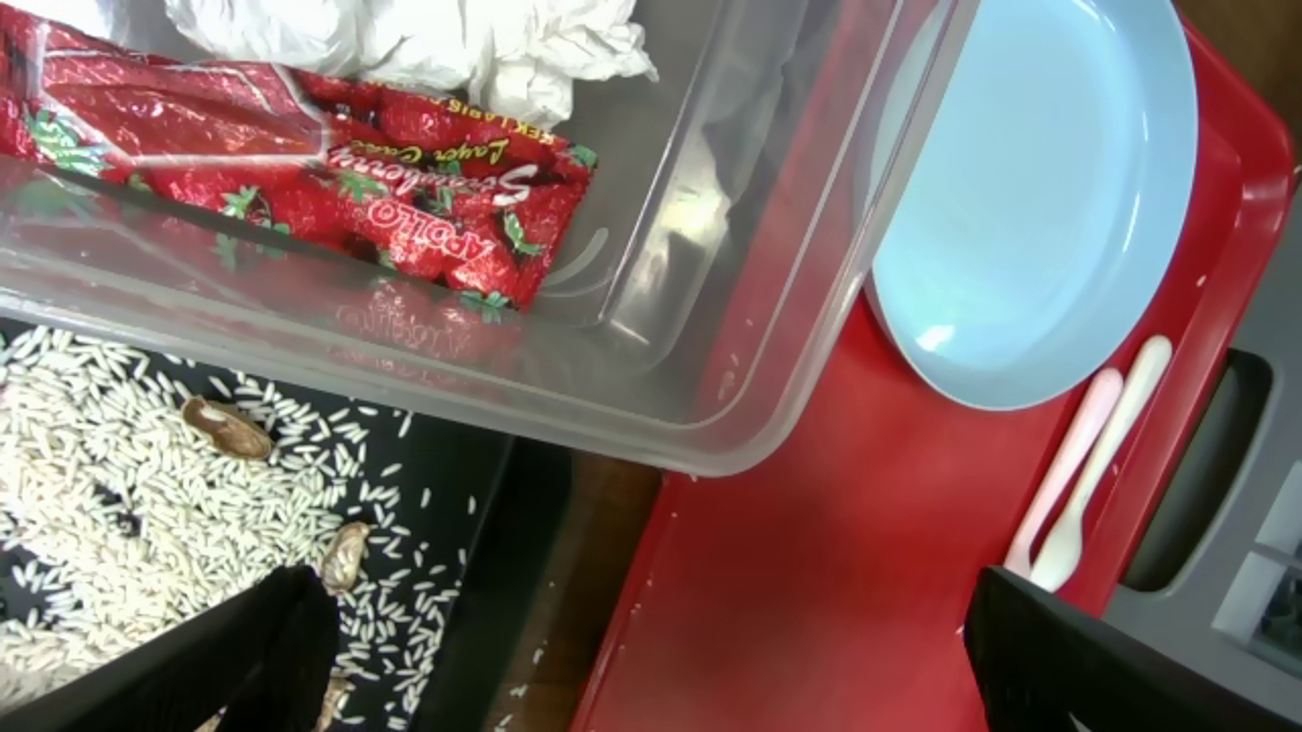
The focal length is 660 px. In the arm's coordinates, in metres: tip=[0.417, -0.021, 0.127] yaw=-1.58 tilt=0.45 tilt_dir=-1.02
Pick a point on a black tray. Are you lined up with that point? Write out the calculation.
Black tray: at (468, 590)
Going straight down, the gripper lands at: (495, 385)
Offset right in the picture ≈ -0.012 m
Offset up in the picture ≈ -0.074 m
Picture right, in the arm's axes = (cos(yaw), sin(yaw)) = (cos(-1.58), sin(-1.58)) = (-0.009, -1.000)
Picture up, in the arm's axes = (-sin(yaw), cos(yaw)) = (1.000, -0.009)
Move = offset right × picture right + offset up × picture up = -0.012 × (-0.009, -1.000) + (-0.074) × (1.000, -0.009) = (-0.074, 0.013) m
Goal = tip + move = (0.417, -0.021) + (-0.074, 0.013) = (0.343, -0.008) m
Distance to move = √((-0.074)² + 0.013²) = 0.075 m
Lined up (within 0.02 m)? 0.075 ≥ 0.02, so no
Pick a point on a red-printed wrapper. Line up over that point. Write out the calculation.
Red-printed wrapper: at (306, 173)
Going straight down, the gripper lands at: (495, 385)
Offset right in the picture ≈ -0.049 m
Offset up in the picture ≈ 0.065 m
Picture right, in the arm's axes = (cos(yaw), sin(yaw)) = (cos(-1.58), sin(-1.58)) = (-0.009, -1.000)
Picture up, in the arm's axes = (-sin(yaw), cos(yaw)) = (1.000, -0.009)
Move = offset right × picture right + offset up × picture up = -0.049 × (-0.009, -1.000) + 0.065 × (1.000, -0.009) = (0.065, 0.048) m
Goal = tip + move = (0.417, -0.021) + (0.065, 0.048) = (0.482, 0.027) m
Distance to move = √(0.065² + 0.048²) = 0.081 m
Already lined up (within 0.02 m)? 0.081 ≥ 0.02, so no
